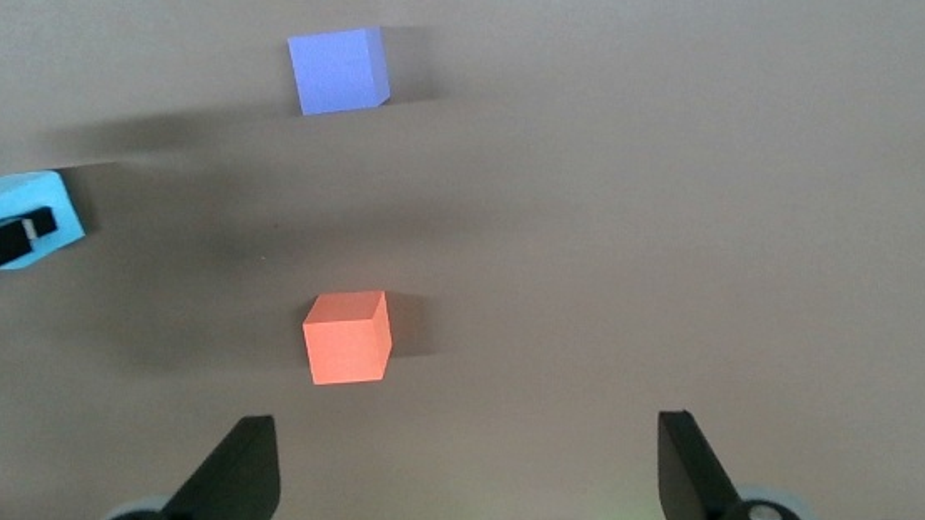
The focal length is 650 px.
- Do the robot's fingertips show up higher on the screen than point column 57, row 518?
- yes
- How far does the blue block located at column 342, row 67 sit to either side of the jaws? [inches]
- 4.5in left
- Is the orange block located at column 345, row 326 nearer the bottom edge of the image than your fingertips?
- no
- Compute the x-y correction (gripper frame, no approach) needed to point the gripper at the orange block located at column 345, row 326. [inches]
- 5.1in left, 4.1in down
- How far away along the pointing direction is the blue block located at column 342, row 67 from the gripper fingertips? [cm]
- 34.7cm
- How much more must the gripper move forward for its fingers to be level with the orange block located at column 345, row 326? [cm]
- 38.7cm
